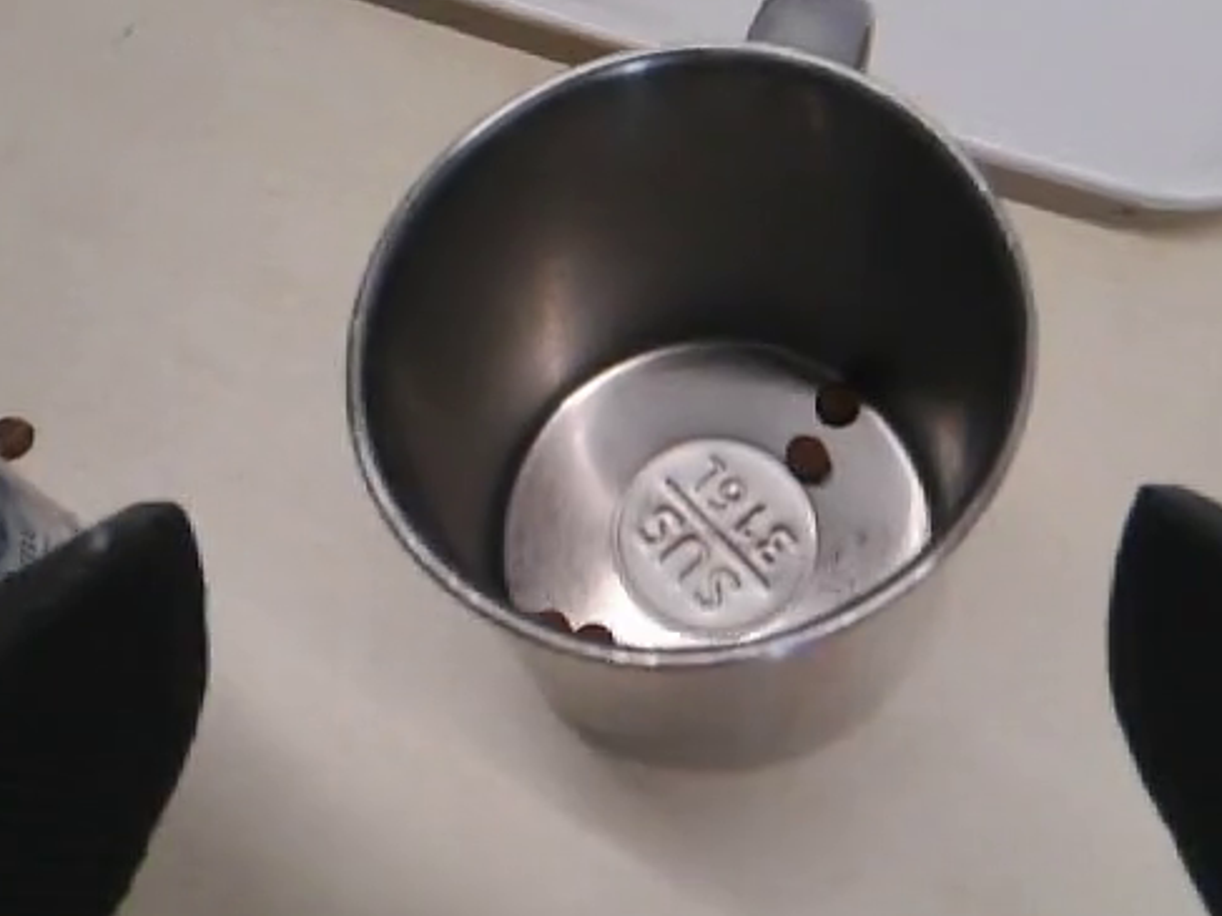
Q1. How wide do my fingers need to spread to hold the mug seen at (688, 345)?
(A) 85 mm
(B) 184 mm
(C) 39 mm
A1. A

